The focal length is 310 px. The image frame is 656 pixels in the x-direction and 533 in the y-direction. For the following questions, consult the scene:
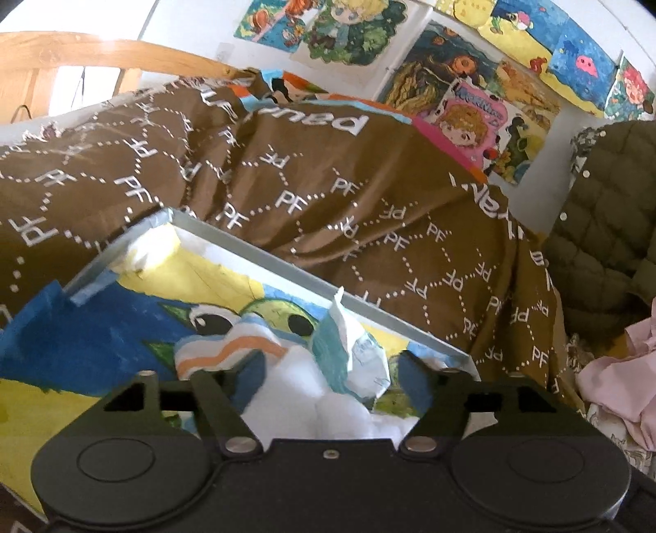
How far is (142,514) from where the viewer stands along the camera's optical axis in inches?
1.32

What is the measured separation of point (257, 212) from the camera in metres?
0.345

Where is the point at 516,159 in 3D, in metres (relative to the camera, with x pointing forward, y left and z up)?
(0.807, -0.600, 0.402)

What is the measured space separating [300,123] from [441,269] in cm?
32.1

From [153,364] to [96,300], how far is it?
0.209 ft

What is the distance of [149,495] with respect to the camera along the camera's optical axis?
0.126 ft

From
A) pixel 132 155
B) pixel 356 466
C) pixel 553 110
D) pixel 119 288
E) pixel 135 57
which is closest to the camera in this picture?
pixel 356 466

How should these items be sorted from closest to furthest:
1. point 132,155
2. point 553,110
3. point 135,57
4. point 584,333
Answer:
point 132,155 < point 135,57 < point 584,333 < point 553,110

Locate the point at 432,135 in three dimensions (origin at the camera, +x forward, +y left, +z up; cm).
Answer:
(54.3, -20.2, 29.7)

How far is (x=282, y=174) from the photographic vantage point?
1.227 ft

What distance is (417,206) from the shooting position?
41.8 cm

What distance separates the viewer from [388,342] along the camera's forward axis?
30.3 centimetres

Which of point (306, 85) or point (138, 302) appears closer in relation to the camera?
point (138, 302)

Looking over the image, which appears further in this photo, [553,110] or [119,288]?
[553,110]

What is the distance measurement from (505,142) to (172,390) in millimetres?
1022

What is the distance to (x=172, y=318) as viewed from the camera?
206mm

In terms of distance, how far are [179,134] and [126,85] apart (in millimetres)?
220

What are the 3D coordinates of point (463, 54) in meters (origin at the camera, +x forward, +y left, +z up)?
(0.692, -0.410, 0.713)

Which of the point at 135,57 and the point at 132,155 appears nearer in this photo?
the point at 132,155

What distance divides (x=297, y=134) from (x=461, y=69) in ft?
2.267

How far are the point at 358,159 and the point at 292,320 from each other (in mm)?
277

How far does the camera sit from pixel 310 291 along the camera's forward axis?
0.286 metres

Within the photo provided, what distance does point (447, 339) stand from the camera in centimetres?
36.5
